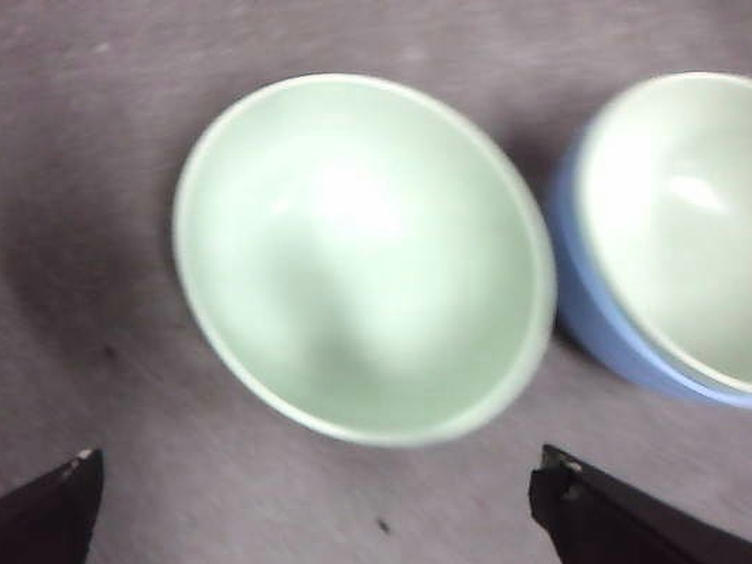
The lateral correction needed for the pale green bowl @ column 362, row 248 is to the right.
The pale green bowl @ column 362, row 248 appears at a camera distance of 27.9 centimetres.
